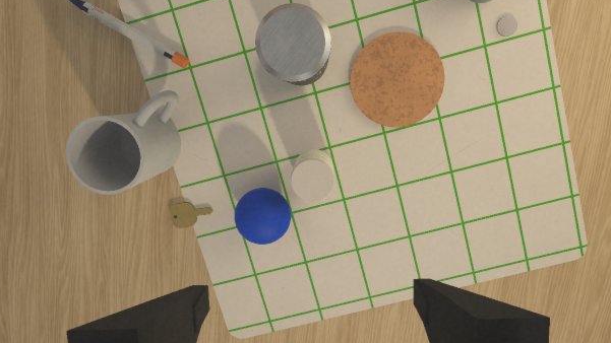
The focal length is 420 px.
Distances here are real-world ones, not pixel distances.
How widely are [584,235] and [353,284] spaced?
251 mm

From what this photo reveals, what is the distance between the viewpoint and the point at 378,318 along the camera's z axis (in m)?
0.47

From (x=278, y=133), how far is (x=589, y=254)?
35.7 cm

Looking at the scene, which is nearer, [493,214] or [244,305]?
[493,214]

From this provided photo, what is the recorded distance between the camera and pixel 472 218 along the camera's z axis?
0.44 m

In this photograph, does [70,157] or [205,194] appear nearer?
[70,157]

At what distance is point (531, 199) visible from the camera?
0.43 metres

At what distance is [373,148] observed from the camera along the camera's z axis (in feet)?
1.41

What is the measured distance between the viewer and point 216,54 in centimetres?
41.9

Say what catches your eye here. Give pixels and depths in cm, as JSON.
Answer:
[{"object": "ball", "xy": [262, 215], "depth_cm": 39.1}, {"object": "cylinder", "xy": [312, 176], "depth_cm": 37.1}, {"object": "can", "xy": [294, 44], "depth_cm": 28.6}, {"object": "key", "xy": [186, 214], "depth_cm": 44.7}, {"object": "mug", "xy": [117, 151], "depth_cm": 42.8}, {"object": "coaster", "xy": [396, 79], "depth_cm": 41.3}]

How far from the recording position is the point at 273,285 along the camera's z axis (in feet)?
1.52

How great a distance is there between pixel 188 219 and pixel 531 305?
38.7cm

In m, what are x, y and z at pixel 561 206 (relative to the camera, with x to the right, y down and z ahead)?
(0.269, 0.037, 0.435)

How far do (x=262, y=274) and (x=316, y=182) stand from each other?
0.15 m

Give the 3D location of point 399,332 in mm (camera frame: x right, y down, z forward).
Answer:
(105, 182, 468)

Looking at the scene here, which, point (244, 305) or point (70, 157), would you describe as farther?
point (244, 305)

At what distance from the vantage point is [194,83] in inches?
16.75

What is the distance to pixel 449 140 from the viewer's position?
426 millimetres
